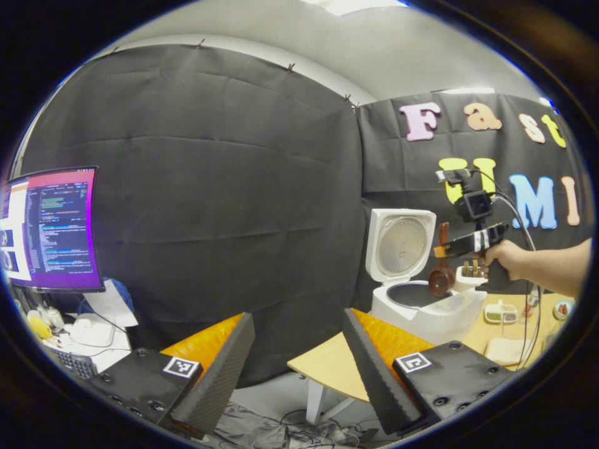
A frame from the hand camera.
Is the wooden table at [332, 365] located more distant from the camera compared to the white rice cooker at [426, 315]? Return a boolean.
true
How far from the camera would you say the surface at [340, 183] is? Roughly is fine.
It's roughly 116cm from the lens.
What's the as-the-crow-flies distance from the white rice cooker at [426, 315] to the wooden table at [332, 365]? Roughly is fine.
It's about 29cm.
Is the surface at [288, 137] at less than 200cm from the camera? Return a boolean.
true
